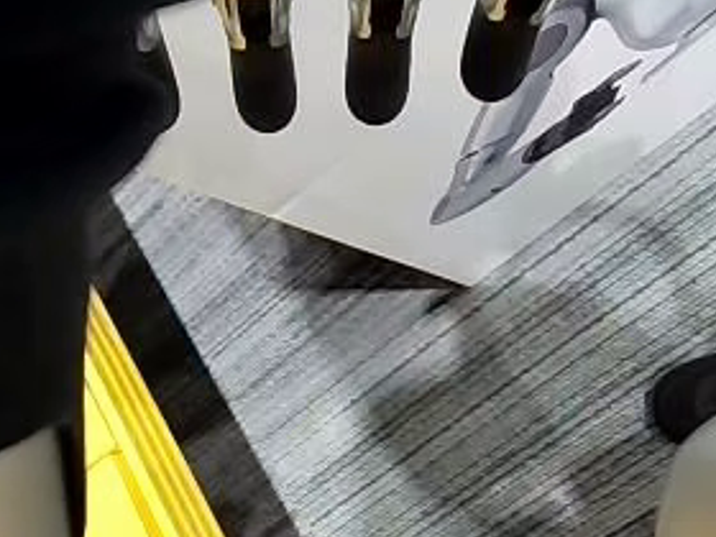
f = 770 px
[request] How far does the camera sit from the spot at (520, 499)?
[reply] 22.7 inches
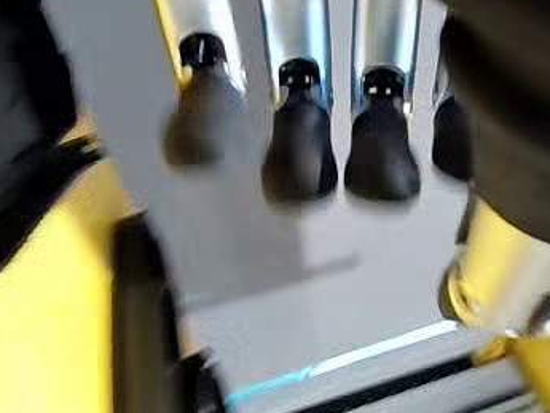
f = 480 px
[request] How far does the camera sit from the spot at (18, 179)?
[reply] 12.5 inches
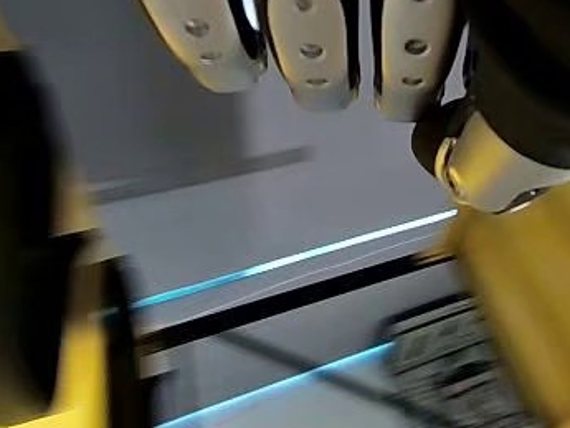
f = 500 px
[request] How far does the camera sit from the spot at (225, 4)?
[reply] 3.3 inches
